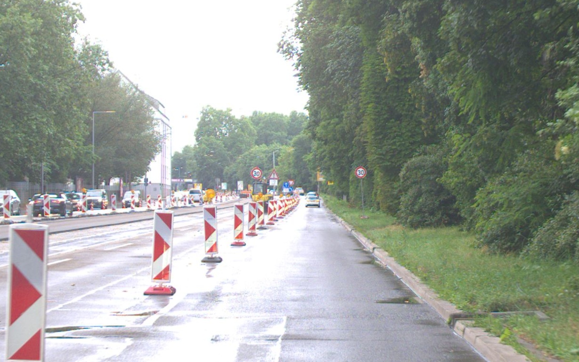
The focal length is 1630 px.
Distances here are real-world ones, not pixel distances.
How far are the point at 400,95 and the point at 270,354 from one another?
158 ft

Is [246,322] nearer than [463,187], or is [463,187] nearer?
[246,322]

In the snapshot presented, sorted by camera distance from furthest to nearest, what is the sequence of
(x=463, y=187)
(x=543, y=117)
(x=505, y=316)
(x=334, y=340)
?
(x=463, y=187) → (x=543, y=117) → (x=505, y=316) → (x=334, y=340)

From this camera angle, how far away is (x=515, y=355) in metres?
14.5

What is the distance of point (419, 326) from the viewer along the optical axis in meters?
18.8

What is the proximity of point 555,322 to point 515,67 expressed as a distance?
12970mm

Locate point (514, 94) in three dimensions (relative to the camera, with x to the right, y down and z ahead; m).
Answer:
(4.33, -1.65, 31.28)

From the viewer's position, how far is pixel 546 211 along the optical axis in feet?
101

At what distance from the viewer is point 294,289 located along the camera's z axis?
25427mm

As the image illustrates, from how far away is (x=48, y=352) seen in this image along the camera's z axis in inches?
497

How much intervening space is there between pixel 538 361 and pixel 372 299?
30.6 feet

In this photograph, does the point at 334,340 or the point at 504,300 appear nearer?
the point at 334,340

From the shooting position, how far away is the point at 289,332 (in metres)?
18.1

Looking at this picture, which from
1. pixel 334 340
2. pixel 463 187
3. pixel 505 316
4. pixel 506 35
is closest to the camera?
pixel 334 340

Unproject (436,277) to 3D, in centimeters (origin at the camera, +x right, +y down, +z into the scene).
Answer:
(239, 156, 2648)

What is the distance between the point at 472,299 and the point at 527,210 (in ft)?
34.8

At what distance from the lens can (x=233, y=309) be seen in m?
21.0

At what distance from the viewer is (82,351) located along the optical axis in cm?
1562

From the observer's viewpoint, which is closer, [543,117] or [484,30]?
[484,30]

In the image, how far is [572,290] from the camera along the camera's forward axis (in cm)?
2049

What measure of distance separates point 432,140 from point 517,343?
47.6 metres

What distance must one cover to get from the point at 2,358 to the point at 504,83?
703 inches

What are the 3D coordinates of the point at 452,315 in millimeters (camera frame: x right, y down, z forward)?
(2048, 1674, 20458)
